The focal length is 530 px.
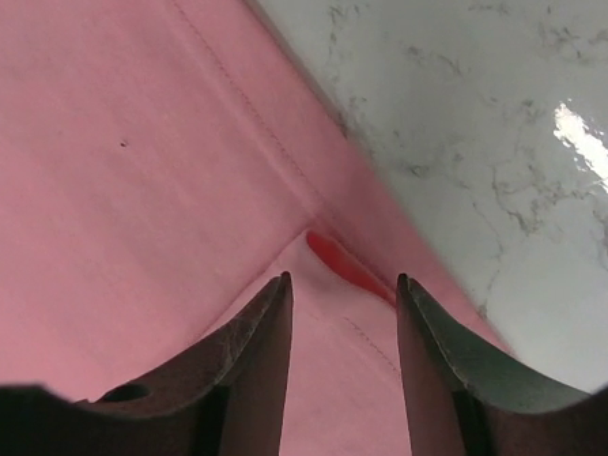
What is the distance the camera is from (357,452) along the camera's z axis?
0.184m

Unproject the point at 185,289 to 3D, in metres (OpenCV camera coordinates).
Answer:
(-0.040, 0.021, 0.187)

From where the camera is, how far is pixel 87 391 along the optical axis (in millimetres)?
216

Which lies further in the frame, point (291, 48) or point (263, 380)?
point (291, 48)

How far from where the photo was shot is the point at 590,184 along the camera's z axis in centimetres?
13.6

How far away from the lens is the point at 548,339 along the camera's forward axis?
15.1cm

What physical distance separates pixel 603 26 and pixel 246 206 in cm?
11.2

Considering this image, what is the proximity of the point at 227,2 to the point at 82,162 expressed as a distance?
0.075 metres

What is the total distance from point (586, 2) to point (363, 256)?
9.1 centimetres

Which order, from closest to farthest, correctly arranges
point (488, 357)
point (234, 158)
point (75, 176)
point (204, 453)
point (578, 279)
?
point (204, 453)
point (488, 357)
point (578, 279)
point (234, 158)
point (75, 176)

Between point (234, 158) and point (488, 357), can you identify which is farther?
point (234, 158)

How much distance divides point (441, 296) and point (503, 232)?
2.7 cm

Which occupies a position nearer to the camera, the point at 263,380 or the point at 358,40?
the point at 263,380

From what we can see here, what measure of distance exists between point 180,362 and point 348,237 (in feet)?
0.265

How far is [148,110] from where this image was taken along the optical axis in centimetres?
17.2

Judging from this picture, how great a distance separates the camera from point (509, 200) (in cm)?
14.4

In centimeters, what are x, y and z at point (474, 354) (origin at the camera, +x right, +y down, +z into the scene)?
(2.9, 2.2, 8.9)

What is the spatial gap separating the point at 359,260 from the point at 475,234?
0.036 meters

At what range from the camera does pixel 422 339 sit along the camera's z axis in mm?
100

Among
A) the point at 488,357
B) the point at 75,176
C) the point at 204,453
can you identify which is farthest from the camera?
the point at 75,176

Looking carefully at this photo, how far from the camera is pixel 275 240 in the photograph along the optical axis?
0.170 metres

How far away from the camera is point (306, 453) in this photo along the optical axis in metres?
0.191

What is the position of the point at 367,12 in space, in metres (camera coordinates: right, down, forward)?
(0.017, -0.059, 0.142)
